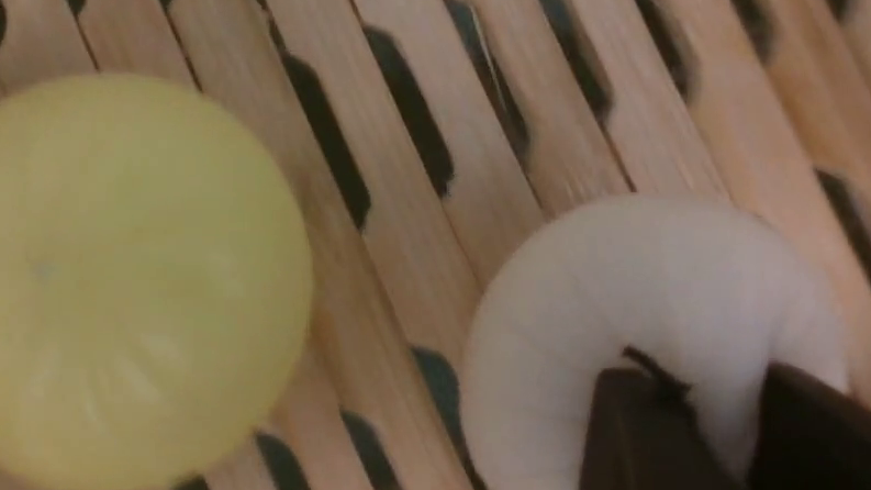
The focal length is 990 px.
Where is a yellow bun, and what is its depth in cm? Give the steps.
Position in the image: (104, 269)
Edge pixels: (27, 92), (186, 478)
Span in the image = √((186 - 27)² + (478 - 92)²) = 417 px
Real span ≈ 5.4 cm
Distance from the camera = focal length · real span / span in the image = 990 · 5.4 / 417 = 12.8 cm
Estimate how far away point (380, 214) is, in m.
0.15
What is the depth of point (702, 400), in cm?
11.0
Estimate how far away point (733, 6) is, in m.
0.16
